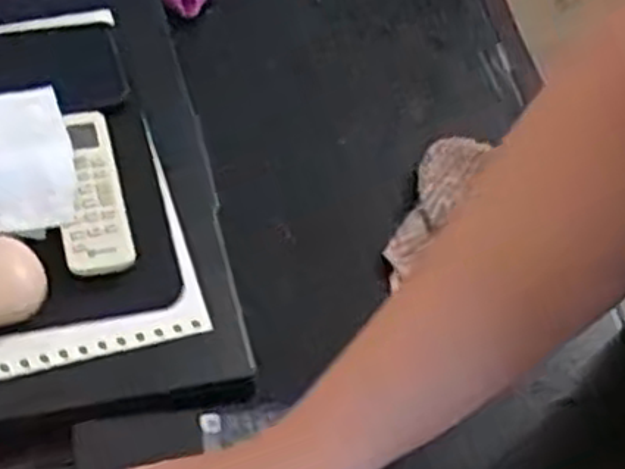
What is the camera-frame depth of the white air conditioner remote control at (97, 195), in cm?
66.2
